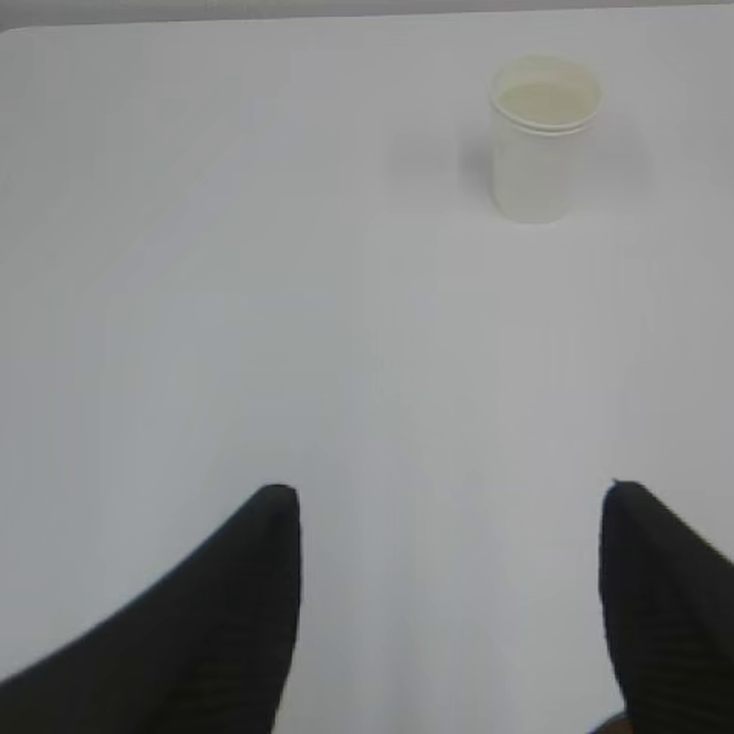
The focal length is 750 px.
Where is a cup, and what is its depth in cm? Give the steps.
Pixel: (545, 98)
Edges: (509, 216), (556, 57)
Apparent span = sqrt((556 - 509)^2 + (216 - 57)^2) = 166 px
True span: about 10.3 cm
Distance from the camera = focal length * true span / apparent span = 750 * 10.3 / 166 = 46.5 cm
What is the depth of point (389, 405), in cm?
41.2
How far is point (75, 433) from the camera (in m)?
0.400
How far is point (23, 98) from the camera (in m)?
0.595
